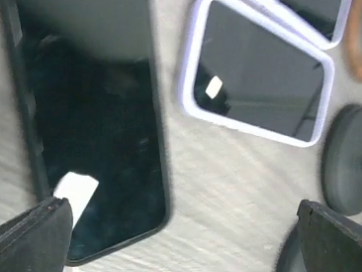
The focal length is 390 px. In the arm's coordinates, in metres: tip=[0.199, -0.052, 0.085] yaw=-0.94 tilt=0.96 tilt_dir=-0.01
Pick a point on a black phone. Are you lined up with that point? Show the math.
Black phone: pixel (89, 90)
Going straight down, the gripper lands at: (92, 179)
Error right in the picture: about -0.001 m
Error up in the picture: about 0.046 m
Picture right, in the arm's axes = (cos(yaw), sin(yaw)) = (cos(-0.94), sin(-0.94)) = (0.590, -0.808)
Picture up, in the arm's axes = (-sin(yaw), cos(yaw)) = (0.808, 0.590)
Move = error right * picture right + error up * picture up = -0.001 * (0.590, -0.808) + 0.046 * (0.808, 0.590) = (0.037, 0.028) m
Goal = tip + move = (0.199, -0.052) + (0.037, 0.028) = (0.236, -0.024) m
Distance to move = sqrt(0.037^2 + 0.028^2) = 0.046 m
Lined up (within 0.02 m)? 0.046 >= 0.02, so no
